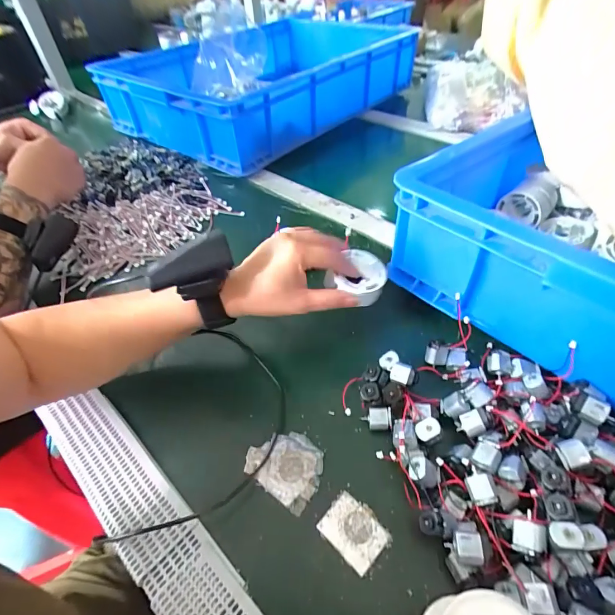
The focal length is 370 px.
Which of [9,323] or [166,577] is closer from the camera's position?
[166,577]

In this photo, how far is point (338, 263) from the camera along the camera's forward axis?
0.33 metres

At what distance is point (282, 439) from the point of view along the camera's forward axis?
1.101ft

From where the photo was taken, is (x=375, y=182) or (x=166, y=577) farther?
(x=375, y=182)

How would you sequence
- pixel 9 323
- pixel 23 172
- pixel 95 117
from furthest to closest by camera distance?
pixel 95 117, pixel 23 172, pixel 9 323

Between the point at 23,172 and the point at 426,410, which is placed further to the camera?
the point at 23,172

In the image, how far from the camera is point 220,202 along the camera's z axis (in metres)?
0.59

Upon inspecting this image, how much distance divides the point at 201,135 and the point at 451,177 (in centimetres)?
44.6

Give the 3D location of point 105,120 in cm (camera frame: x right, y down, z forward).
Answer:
(-46.3, -42.7, 84.7)

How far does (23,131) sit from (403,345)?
0.67 metres

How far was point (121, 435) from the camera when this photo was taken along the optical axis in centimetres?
34.8

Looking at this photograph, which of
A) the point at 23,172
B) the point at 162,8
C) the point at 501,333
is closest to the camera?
the point at 501,333

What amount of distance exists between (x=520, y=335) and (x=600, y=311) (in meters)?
0.09

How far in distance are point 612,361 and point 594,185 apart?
598 millimetres

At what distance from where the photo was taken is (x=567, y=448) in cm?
27.4

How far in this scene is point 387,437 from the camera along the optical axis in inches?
13.10

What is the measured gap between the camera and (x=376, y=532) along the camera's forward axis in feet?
0.93

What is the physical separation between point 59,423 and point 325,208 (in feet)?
1.41

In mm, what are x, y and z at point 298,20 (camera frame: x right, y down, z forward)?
(-28, -869, 1122)

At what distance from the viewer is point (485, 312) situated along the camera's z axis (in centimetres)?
35.4

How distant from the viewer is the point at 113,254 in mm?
511

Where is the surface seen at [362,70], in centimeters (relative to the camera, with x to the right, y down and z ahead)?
(11.0, -47.3, 73.9)

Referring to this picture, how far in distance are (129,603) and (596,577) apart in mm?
383
